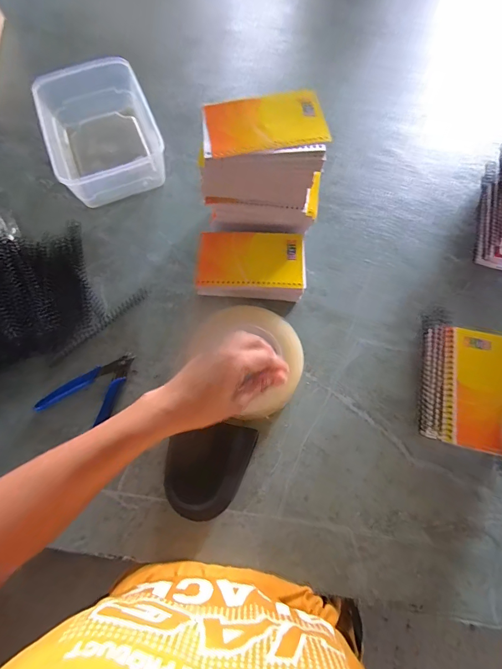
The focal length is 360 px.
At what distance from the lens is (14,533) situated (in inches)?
10.90

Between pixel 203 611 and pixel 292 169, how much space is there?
424mm

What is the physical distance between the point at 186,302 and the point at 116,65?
44.7cm

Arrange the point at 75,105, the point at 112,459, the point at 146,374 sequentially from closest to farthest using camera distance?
the point at 112,459 → the point at 146,374 → the point at 75,105

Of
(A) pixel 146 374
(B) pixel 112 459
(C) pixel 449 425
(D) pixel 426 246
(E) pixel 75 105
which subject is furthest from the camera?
(E) pixel 75 105

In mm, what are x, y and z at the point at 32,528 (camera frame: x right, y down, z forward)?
(-172, 153, 282)

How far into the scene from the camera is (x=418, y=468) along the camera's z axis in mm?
422

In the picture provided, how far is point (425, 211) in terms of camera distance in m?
0.560

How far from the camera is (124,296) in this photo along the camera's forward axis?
0.500 metres

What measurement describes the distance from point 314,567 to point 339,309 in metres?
0.308

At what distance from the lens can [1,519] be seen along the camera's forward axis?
10.95 inches

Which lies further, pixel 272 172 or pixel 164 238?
pixel 164 238

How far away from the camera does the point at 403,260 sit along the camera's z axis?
522 mm

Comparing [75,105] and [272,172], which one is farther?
[75,105]

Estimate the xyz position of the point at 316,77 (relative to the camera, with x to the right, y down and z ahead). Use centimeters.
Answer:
(22.4, -87.7, 122.2)

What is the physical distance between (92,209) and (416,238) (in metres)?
0.501

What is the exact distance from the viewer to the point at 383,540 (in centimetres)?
39.2

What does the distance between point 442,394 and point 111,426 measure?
0.340 m

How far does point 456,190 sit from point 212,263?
41.2cm

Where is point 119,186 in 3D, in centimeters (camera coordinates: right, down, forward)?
(-20.0, -22.5, 54.6)

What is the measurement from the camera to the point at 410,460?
0.425m

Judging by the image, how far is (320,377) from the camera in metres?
0.458

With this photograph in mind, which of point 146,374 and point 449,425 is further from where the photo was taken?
point 146,374
